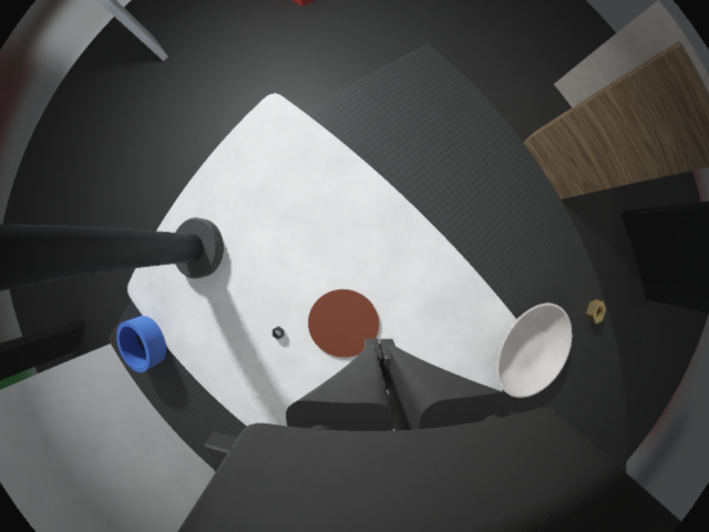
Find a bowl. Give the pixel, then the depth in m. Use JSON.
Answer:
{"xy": [534, 350], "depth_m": 0.342}

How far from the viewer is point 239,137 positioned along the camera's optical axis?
1.090 feet

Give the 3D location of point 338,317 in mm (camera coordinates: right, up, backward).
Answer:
(-22, -69, -342)

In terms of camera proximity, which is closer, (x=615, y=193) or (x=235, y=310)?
(x=235, y=310)

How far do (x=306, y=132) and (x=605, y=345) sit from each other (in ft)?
2.31

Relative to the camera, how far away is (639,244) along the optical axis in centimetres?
106.9

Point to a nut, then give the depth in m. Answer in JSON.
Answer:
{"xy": [275, 335], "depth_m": 0.344}

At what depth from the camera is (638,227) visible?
1.02 metres

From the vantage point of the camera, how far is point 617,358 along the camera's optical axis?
34.7 centimetres

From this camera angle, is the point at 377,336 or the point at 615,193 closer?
the point at 377,336

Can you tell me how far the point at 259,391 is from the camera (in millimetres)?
356

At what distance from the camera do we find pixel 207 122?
116.2 centimetres

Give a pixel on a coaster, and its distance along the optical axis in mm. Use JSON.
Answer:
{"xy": [342, 323], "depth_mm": 342}

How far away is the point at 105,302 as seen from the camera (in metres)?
1.24

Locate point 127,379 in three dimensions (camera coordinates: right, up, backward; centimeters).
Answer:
(-52.3, -26.2, -39.1)

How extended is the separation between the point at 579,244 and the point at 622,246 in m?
1.78

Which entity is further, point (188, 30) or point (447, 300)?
point (188, 30)

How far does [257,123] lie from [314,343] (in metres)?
0.34

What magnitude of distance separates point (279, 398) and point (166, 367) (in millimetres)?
227

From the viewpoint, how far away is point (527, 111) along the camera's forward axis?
112.7cm
